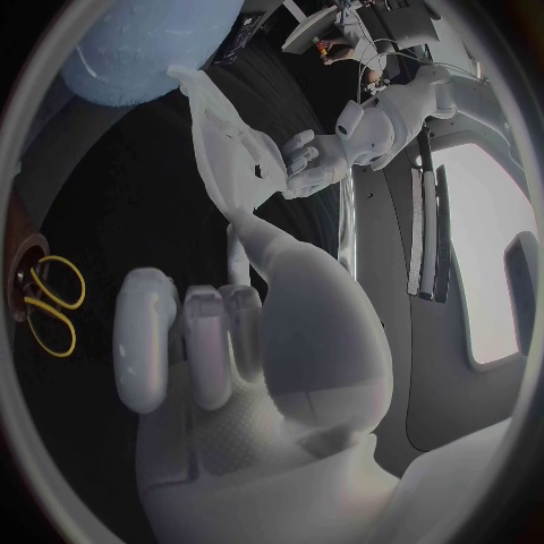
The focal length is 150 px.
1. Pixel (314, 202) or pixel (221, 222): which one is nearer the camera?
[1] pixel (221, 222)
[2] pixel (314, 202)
1
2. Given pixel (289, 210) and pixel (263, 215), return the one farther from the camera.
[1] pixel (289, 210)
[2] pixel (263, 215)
1
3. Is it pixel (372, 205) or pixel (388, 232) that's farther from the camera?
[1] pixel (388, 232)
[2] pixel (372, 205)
2
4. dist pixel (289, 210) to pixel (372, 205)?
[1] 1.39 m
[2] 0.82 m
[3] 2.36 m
1
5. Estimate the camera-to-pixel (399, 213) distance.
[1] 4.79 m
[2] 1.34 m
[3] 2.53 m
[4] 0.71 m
2
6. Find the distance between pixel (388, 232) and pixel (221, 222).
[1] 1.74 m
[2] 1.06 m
1
